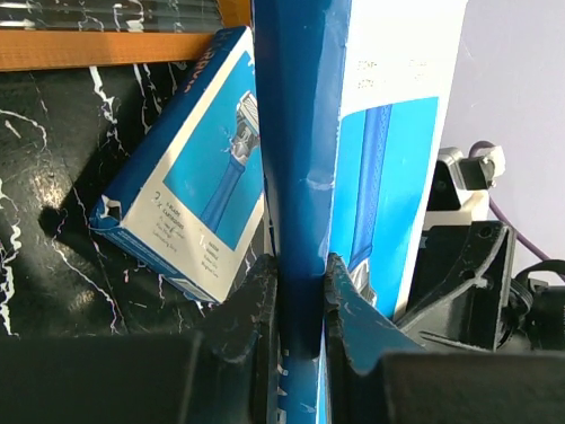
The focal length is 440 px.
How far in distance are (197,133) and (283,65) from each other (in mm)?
229

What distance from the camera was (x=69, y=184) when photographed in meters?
0.283

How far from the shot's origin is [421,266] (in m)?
0.289

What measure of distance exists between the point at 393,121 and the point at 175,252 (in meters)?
0.190

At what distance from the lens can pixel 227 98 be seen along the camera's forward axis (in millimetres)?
335

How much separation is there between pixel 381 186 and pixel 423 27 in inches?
2.28

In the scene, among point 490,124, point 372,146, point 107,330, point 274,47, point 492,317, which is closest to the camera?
point 274,47

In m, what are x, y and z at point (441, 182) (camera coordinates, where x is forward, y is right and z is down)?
(0.304, 0.112, -0.021)

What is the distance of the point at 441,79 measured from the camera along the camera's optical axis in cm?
18.0

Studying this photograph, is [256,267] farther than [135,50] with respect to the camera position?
No

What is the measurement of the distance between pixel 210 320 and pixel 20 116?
23.4 centimetres

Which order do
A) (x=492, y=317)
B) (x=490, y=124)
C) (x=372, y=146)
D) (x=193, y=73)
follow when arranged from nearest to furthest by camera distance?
(x=372, y=146) < (x=492, y=317) < (x=193, y=73) < (x=490, y=124)

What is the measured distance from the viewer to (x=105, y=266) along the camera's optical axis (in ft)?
0.977

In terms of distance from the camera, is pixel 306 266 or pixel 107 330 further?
pixel 107 330

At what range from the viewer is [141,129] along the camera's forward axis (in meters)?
0.331

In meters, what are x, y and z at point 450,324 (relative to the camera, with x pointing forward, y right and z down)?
(0.243, 0.095, 0.064)

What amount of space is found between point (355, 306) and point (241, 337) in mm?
30

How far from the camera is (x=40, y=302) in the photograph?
0.263 metres

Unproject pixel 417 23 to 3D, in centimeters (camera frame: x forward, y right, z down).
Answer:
(14.4, 4.6, -6.4)

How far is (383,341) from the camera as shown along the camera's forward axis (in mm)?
78

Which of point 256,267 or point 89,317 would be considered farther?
point 89,317

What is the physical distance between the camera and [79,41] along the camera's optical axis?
0.274m

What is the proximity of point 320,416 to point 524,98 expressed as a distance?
629mm
